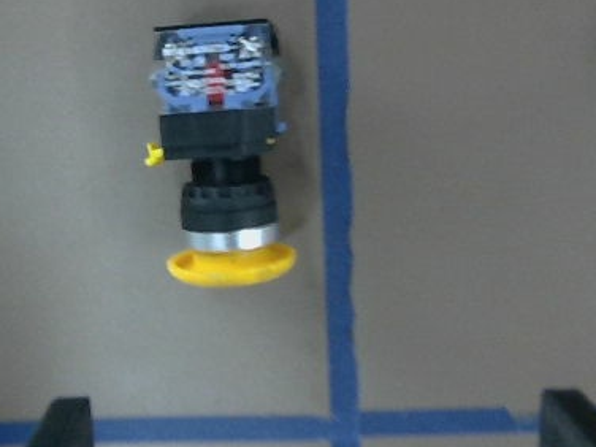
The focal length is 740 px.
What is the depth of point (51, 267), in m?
0.25
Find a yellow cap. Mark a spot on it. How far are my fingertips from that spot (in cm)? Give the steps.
Where the fingertips would meet: at (311, 410), depth ≈ 16.0 cm
Yellow cap: at (195, 268), depth ≈ 21.5 cm
Forward = object depth - fingertip depth = 21.5 - 16.0 = 5.5 cm
Right of the fingertips ≈ -3.0 cm
Down from the fingertips ≈ -2.2 cm
Distance = sqrt(forward^2 + right^2 + down^2) = sqrt(5.5^2 + (-3.0)^2 + (-2.2)^2) = 6.6 cm
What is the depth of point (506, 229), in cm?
23.1
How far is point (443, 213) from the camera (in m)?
0.23
